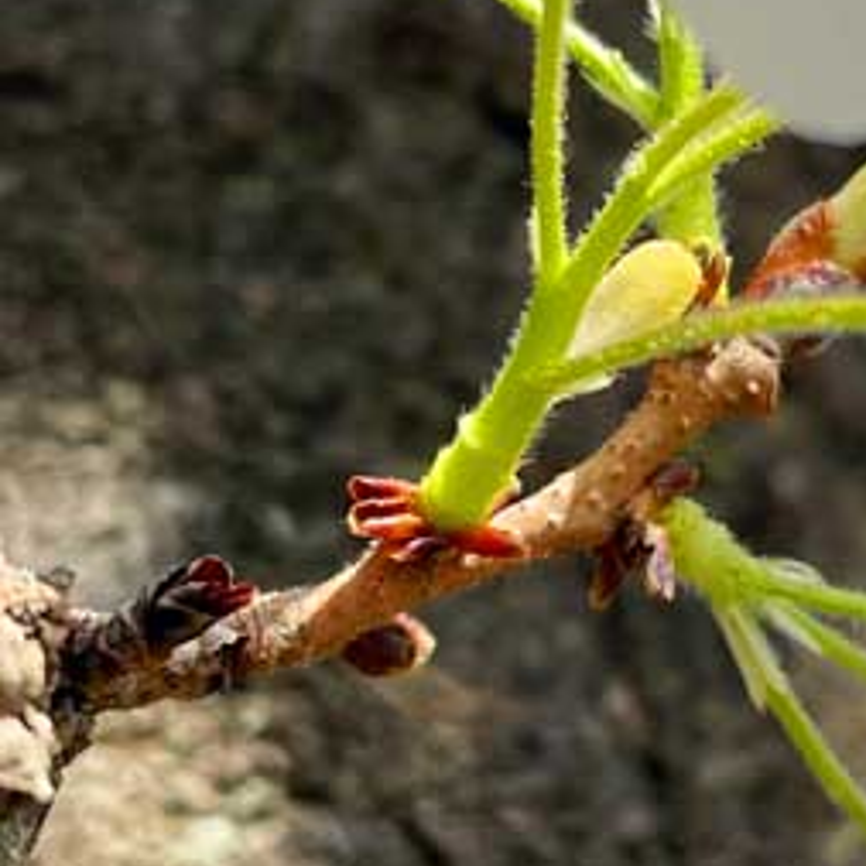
Work out how far the brown twig at pixel x=450, y=573 is from the camera's viewpoint. I need it in cm.
12.1

